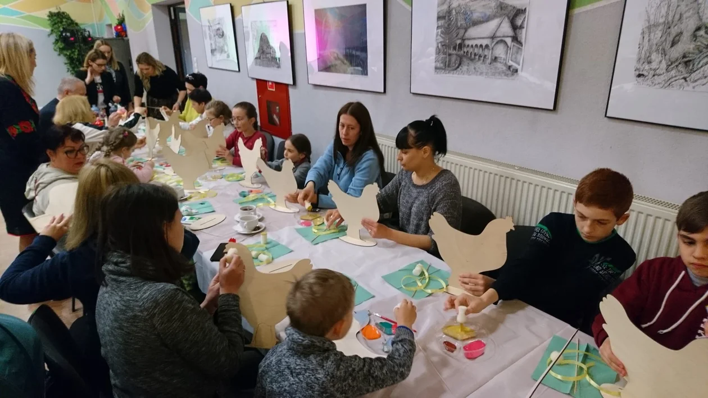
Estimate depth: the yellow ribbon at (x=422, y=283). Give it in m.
1.72
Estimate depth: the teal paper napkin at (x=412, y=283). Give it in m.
1.72
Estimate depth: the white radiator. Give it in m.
2.52
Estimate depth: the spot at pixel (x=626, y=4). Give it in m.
2.08
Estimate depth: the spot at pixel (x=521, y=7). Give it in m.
2.44
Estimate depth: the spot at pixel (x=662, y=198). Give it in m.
2.18
